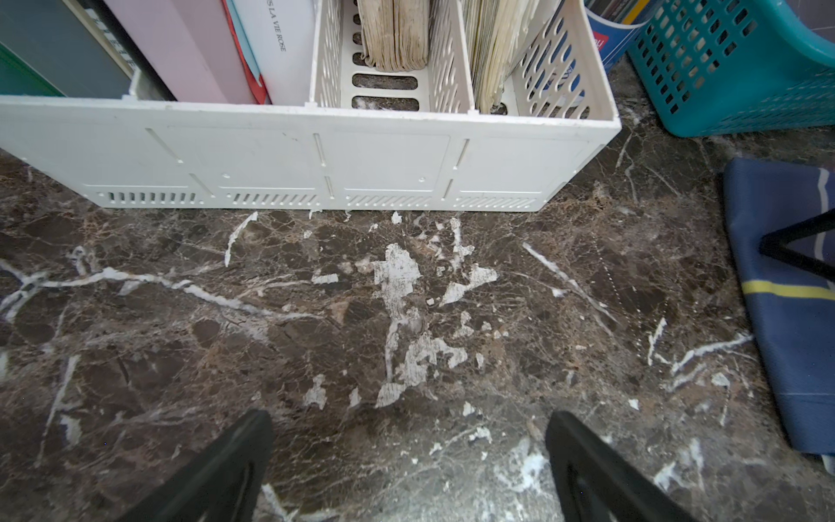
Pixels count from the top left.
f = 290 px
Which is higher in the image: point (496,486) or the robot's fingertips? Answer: The robot's fingertips are higher in the image.
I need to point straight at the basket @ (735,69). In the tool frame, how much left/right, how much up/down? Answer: Move the gripper 23.8 cm to the right and 10.8 cm up.
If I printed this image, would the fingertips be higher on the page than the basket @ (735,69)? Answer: No.
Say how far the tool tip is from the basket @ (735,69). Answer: The gap is 32.0 cm.
